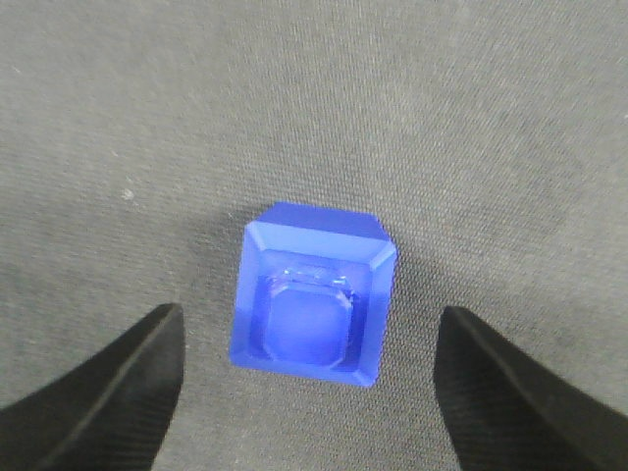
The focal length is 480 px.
What's the range from the camera to point (596, 159)? Give it in cm. Roughly is fine. Tell me briefly. 20 centimetres or so.
Which has the larger depth value, point (526, 92) or the block located at (312, 296)? Tell me briefly. Point (526, 92), by depth.
For my depth test, please say which of point (448, 411) and point (171, 183) is the farther object. Tell me briefly. Probably point (171, 183).
How far back from the lens is the conveyor located at (442, 98)? Give it in cm. Roughly is fine. Tell me briefly. 20 centimetres, roughly.
Distance, point (66, 169) to the conveyor located at (442, 98)? Give it in cm. Roughly is fine. Tell me briefly. I'd say 16 centimetres.
Tell me the distance from the camera to point (297, 43). Give it in cm. Roughly is fine. Tell me briefly. Roughly 20 centimetres from the viewpoint.
